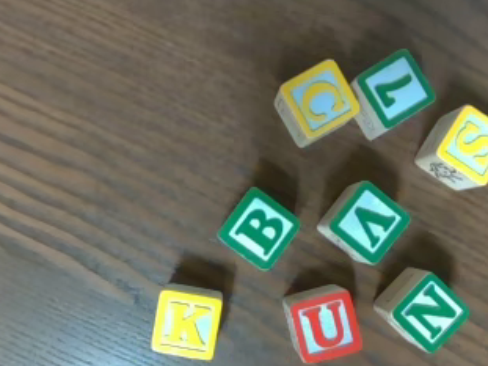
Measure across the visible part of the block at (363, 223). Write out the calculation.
True span ≈ 3.3 cm
Opposite edges: (343, 249), (386, 195)
Span in pixels = √((386 - 343)² + (249 - 195)²) = 69 px
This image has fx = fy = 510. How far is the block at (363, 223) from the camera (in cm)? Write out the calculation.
Depth = focal length × true span / span in pixels = 510 × 3.3 / 69 = 24.4 cm
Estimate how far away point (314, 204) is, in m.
0.274
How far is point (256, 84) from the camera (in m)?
0.272
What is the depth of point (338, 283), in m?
0.275
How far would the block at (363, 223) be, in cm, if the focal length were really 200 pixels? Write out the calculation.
Depth = focal length × true span / span in pixels = 200 × 3.3 / 69 = 9.6 cm
